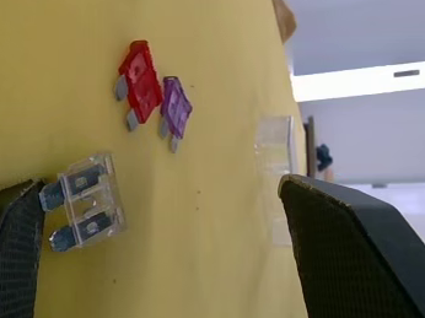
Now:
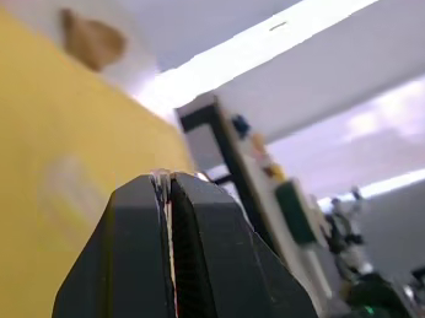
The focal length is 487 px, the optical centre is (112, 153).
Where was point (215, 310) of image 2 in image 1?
on the gripper
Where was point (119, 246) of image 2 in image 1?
on the gripper
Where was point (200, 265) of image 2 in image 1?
on the gripper
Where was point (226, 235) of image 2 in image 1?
on the gripper
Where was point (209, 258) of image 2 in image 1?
on the gripper
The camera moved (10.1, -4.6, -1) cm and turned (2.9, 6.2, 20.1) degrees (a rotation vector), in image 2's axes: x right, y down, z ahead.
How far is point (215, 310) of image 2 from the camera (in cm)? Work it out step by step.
In image 1: it moves with the camera, so can't triangulate
Depth ≈ 6.0 cm
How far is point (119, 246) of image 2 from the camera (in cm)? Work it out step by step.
In image 1: it moves with the camera, so can't triangulate
Depth ≈ 7.0 cm
